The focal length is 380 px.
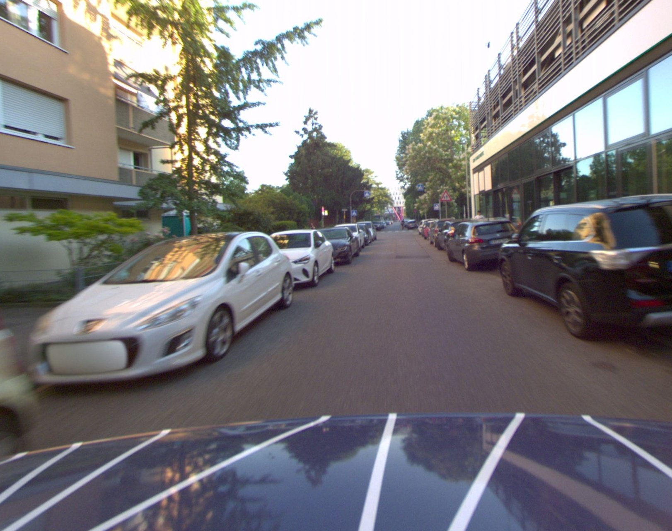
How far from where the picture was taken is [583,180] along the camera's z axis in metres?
48.7

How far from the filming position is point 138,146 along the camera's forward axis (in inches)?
759

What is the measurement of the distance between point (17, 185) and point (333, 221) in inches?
2252

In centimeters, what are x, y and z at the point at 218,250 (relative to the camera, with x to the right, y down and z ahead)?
(-162, -24, 579)

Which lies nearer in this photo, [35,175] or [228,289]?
[228,289]

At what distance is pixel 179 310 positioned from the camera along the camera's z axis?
177 inches

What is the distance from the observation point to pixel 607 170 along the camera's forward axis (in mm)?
8761

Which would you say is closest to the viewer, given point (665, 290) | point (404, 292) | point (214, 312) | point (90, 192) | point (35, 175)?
point (665, 290)

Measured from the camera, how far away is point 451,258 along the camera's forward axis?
13.1 metres

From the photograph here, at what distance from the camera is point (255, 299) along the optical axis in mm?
5902

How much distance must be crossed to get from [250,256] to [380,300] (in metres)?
2.94

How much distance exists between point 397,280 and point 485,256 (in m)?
2.54

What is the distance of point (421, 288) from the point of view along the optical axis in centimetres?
897

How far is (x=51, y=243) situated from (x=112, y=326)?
674cm

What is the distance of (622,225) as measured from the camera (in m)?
3.61

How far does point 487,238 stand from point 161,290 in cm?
818

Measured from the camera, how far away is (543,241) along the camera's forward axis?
521cm

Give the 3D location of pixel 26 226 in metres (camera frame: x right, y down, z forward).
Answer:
(-6.90, -0.96, 9.81)

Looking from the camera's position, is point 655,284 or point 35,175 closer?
point 655,284

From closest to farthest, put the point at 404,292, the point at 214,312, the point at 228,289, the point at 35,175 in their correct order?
the point at 214,312, the point at 228,289, the point at 404,292, the point at 35,175

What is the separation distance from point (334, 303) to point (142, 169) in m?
16.2

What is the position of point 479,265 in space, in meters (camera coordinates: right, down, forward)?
(4.10, 0.00, 10.15)

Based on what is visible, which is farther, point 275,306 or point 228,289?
point 275,306
